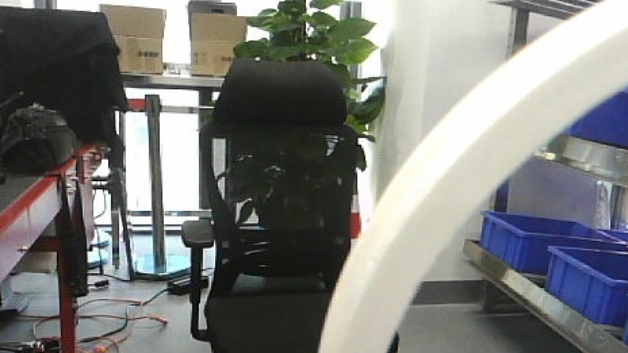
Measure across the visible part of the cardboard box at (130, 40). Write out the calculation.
Actual size ≈ 27.1 cm
Edge pixels: (130, 71), (132, 6)
Apparent size = √((132 - 130)² + (71 - 6)²) = 65 px
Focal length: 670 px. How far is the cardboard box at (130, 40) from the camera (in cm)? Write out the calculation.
Distance = focal length · actual size / apparent size = 670 · 27.1 / 65 = 279.3 cm
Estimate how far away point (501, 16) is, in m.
2.640
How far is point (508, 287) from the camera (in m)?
2.395
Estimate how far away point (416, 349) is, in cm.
251.5
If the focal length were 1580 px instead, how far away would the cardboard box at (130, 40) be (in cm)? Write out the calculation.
Distance = focal length · actual size / apparent size = 1580 · 27.1 / 65 = 658.7 cm
